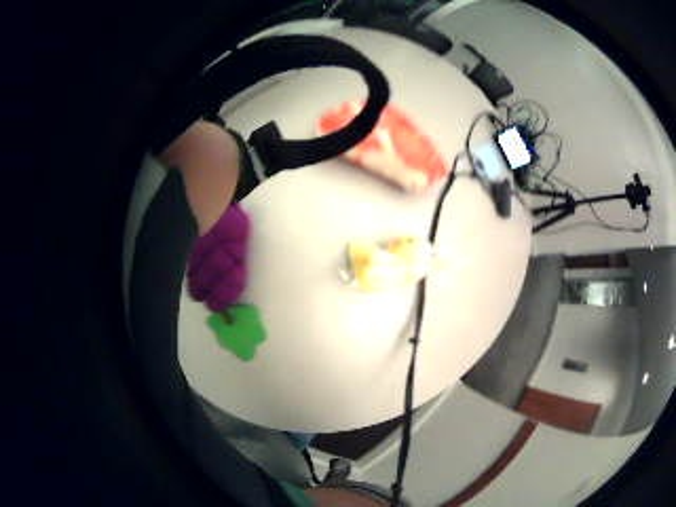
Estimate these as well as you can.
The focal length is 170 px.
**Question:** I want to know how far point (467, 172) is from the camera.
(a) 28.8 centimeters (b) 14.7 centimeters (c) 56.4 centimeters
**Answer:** (a)

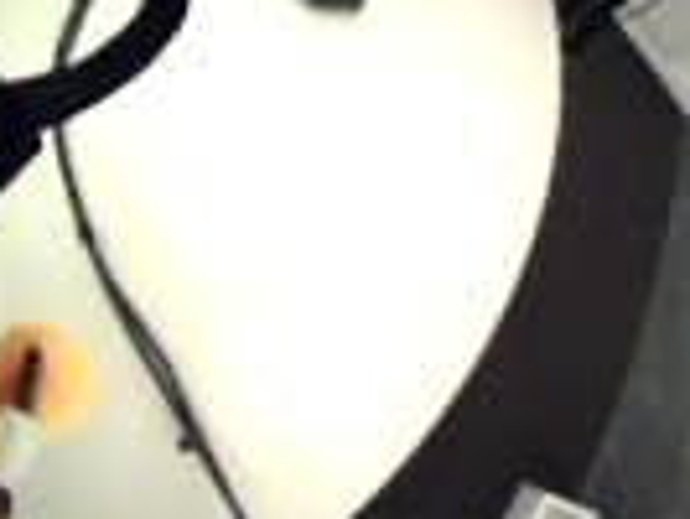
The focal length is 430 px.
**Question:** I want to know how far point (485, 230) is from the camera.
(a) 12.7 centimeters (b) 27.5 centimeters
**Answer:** (b)

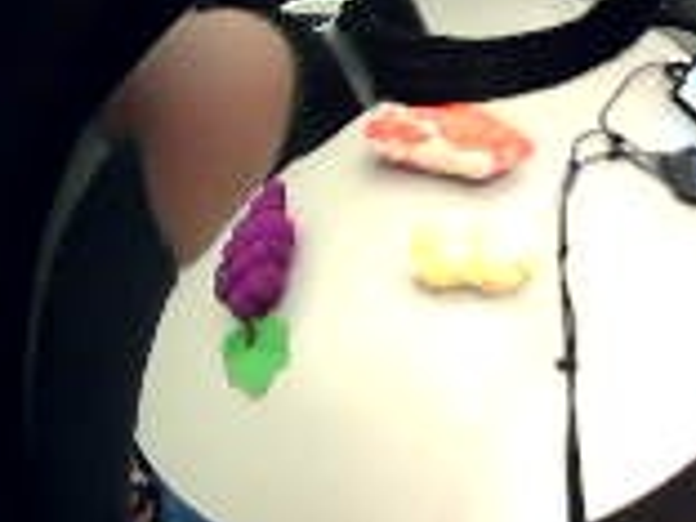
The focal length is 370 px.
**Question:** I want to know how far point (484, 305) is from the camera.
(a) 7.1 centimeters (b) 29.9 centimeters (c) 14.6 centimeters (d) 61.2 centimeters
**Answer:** (b)

